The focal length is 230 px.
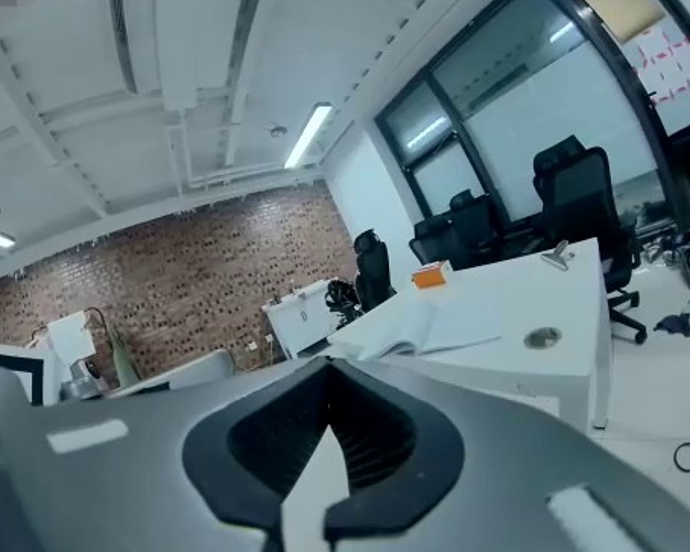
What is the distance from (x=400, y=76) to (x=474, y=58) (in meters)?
0.839

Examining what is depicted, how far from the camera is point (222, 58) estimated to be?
3.214 feet

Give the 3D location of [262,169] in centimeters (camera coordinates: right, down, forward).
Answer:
(-114.1, -145.0, 281.5)

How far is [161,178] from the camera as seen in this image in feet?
7.316

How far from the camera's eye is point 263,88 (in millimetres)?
1736

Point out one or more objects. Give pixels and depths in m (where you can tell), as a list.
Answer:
- tabletop (573, 297)
- book (432, 320): 0.633 m

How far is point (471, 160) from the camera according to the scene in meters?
2.067

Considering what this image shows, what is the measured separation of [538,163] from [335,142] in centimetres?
272.9

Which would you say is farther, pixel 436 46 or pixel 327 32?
pixel 436 46

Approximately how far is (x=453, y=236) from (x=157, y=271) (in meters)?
3.370

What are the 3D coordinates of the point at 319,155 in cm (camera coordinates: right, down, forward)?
(-38.6, -189.0, 329.1)

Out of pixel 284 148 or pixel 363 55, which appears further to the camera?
pixel 284 148

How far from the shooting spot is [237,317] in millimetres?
2812

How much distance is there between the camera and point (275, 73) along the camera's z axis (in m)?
1.607

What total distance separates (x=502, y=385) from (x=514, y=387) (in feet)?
0.069

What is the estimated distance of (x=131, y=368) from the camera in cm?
185.5

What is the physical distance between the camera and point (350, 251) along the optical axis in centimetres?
379.7

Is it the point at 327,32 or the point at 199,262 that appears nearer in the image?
the point at 327,32
